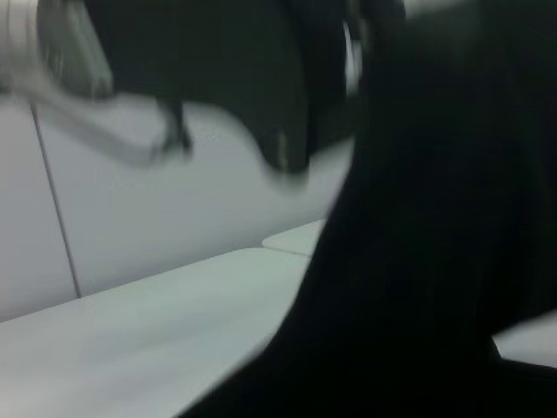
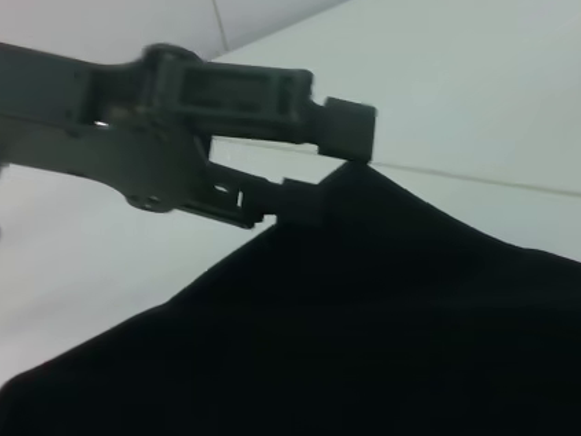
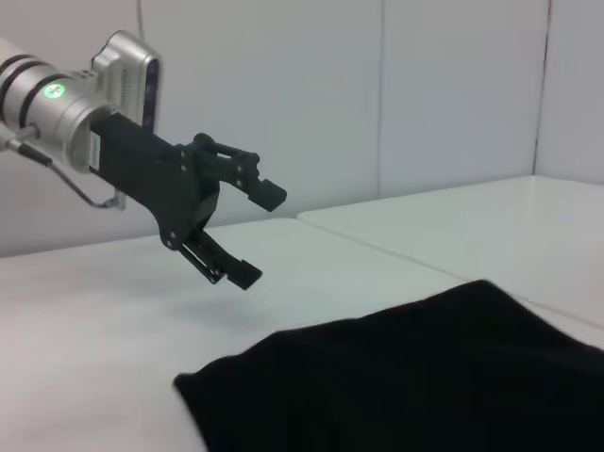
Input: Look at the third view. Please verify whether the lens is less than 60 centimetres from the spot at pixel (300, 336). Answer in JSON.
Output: {"result": true}
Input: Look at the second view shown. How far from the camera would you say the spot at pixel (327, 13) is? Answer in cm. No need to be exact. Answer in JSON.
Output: {"result_cm": 98}
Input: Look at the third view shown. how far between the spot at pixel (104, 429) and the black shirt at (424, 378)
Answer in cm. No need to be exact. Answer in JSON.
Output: {"result_cm": 21}
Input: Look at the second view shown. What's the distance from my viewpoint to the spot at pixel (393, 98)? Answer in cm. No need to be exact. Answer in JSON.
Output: {"result_cm": 64}
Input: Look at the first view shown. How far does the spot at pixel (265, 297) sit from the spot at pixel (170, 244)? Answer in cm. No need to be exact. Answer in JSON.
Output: {"result_cm": 21}
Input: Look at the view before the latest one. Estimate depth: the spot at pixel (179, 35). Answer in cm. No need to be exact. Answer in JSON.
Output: {"result_cm": 89}
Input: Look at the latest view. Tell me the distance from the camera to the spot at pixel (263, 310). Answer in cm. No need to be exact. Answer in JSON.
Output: {"result_cm": 52}
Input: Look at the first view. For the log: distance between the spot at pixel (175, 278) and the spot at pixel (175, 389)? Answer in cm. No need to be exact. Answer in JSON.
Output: {"result_cm": 29}
